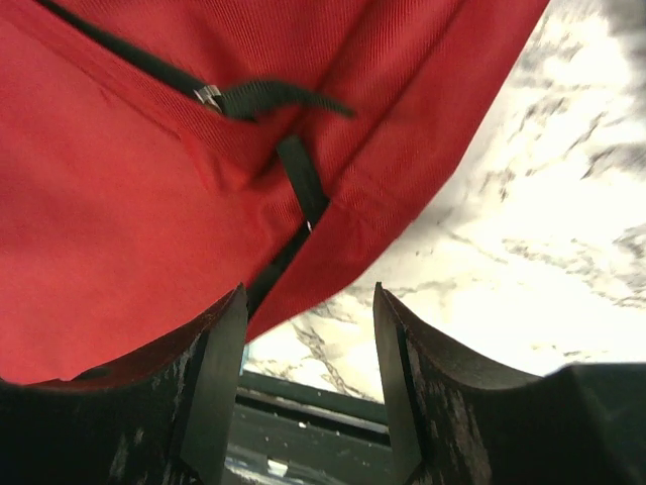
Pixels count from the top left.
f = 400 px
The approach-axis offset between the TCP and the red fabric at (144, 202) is 6cm.
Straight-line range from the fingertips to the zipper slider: 8cm.
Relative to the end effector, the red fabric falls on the left.
